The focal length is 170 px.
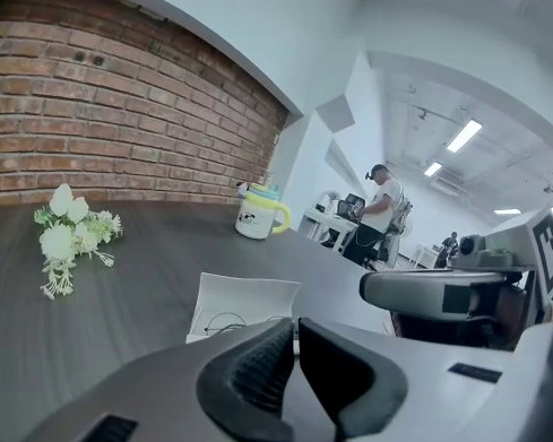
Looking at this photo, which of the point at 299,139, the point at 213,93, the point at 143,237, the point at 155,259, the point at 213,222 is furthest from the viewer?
the point at 299,139

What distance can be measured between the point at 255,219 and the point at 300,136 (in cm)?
80.0

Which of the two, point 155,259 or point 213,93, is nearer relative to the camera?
point 155,259

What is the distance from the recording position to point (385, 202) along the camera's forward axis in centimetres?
174.9

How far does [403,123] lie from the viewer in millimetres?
2795

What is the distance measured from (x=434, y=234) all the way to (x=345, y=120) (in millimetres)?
5102

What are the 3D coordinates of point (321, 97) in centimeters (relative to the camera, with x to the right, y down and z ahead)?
(27.3, -80.1, 96.4)

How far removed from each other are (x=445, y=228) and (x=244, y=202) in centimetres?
595.8

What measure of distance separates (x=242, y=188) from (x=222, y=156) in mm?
436

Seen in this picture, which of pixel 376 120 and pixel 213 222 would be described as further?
pixel 376 120

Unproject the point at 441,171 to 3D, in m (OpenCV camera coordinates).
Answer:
(4.538, -1.523, 3.500)

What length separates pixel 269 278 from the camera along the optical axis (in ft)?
1.212

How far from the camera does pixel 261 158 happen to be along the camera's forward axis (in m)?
1.110

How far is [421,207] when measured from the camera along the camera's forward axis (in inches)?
162.29

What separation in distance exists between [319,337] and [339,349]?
0.054ft

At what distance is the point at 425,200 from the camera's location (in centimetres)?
404.4

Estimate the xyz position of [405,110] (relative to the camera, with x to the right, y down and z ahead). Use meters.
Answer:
(2.286, -2.106, 2.373)

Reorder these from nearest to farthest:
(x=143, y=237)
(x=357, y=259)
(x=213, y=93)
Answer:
1. (x=143, y=237)
2. (x=213, y=93)
3. (x=357, y=259)

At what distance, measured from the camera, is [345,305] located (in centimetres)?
34.5

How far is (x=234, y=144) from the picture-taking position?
910 mm

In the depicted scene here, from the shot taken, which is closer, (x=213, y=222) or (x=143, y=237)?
(x=143, y=237)

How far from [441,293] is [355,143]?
2.355 m

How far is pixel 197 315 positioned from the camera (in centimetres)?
19.8
